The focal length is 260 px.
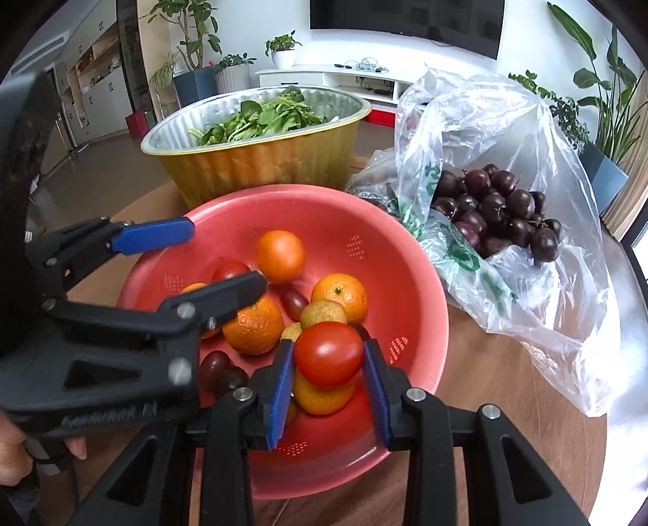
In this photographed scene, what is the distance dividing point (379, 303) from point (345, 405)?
68 millimetres

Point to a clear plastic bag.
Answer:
(514, 131)

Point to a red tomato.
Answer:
[329, 353]

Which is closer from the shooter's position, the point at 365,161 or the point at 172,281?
the point at 172,281

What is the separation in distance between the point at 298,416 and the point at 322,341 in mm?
63

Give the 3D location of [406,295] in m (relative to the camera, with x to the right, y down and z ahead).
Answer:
(0.047, 0.018, 0.139)

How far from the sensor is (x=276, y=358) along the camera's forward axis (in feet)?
0.33

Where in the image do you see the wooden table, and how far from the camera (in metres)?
(514, 389), 0.136 metres

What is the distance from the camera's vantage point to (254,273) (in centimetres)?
11.6

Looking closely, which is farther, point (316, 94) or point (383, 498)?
point (316, 94)

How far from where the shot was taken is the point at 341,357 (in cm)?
10.1

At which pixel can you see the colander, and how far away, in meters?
[427, 293], 0.127 meters

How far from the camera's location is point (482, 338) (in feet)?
0.54

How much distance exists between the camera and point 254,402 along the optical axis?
74 mm

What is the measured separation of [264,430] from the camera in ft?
0.21

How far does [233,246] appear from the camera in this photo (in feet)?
0.62

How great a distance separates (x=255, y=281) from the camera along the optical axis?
0.12 m

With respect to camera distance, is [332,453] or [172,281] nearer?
[332,453]

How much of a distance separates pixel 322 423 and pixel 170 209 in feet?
0.95

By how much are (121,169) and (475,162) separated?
7.635 ft

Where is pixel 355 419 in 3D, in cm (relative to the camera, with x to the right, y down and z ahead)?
(1.5, 7.5, 10.6)
